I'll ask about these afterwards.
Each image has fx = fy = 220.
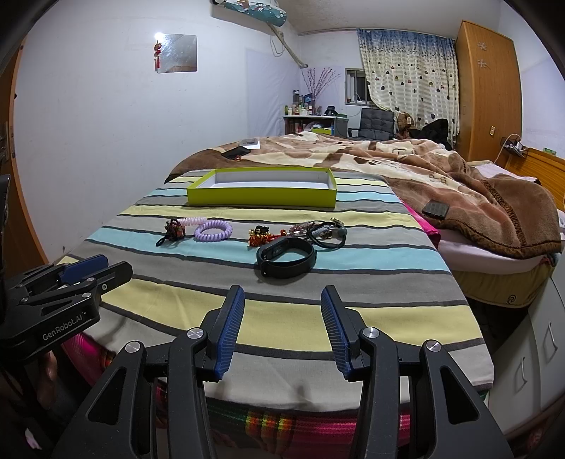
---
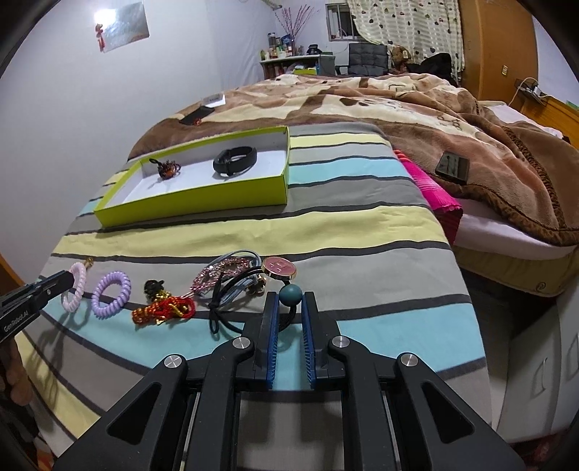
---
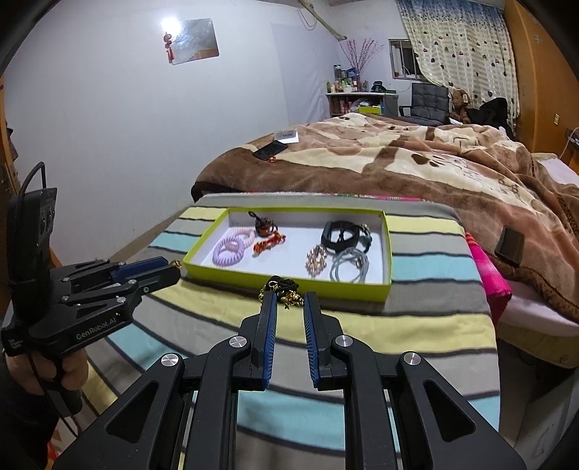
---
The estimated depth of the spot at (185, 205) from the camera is 1.539 m.
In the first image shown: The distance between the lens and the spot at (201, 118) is 1.616 m.
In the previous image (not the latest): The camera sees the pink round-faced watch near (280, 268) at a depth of 0.130 m.
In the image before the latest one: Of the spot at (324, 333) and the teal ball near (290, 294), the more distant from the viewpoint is the teal ball near (290, 294).
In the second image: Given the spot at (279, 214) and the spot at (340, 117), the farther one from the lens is the spot at (340, 117).
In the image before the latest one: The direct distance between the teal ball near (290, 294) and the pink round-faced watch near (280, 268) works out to 0.020 m.
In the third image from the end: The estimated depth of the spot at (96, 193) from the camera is 1.088 m.
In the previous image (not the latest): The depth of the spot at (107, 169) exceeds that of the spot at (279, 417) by 0.989 m.
